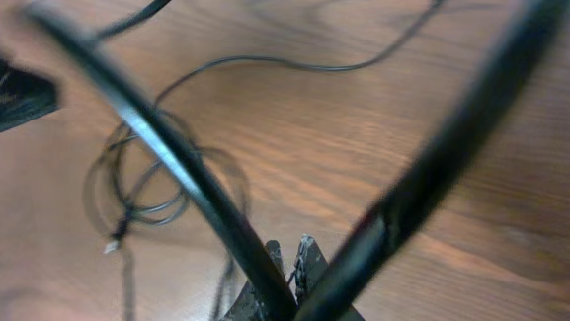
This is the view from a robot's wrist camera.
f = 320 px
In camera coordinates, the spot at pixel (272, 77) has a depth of 39 cm.
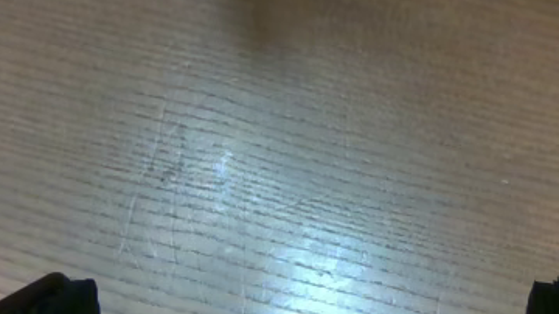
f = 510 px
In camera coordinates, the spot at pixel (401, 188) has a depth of 20 cm.
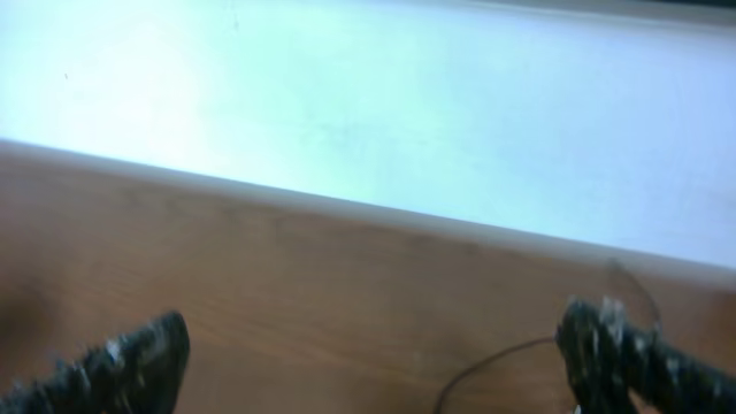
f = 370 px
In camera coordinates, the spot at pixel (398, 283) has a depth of 55 cm.
